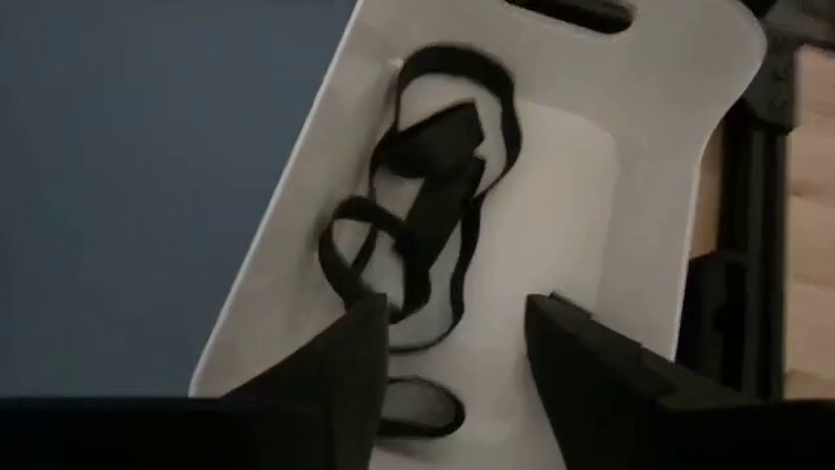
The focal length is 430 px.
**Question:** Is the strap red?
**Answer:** No, the strap is black.

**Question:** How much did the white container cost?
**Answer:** The photo doesn't show a price, so I can't tell.

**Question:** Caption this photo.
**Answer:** A gripper reaches toward black straps lying in a white bin.

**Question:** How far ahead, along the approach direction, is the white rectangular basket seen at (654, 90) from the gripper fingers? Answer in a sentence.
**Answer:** The along-axis distance from the fingertips to the white rectangular basket seen at (654, 90) works out to 100 mm.

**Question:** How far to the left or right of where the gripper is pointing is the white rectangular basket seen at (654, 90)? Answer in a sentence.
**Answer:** The lateral move that lines the hand up with the white rectangular basket seen at (654, 90) is 92 mm to the right.

